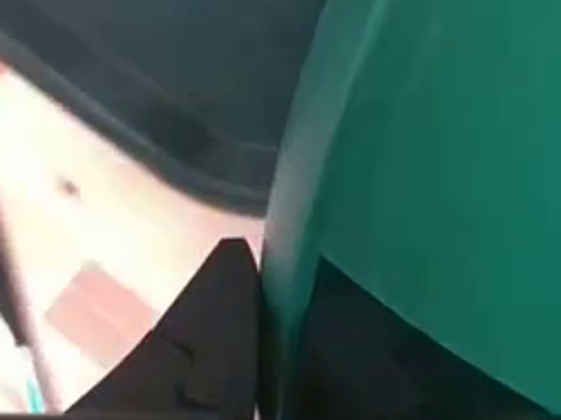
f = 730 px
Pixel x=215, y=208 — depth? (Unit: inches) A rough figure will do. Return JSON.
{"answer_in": 11}
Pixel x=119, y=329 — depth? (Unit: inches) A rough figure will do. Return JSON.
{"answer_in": 12}
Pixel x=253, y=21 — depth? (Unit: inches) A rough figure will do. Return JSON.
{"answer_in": 10}
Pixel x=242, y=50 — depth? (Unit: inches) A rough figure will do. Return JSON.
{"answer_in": 10}
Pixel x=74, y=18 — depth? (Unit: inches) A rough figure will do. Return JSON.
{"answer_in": 10}
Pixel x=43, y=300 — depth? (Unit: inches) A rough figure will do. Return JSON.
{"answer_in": 12}
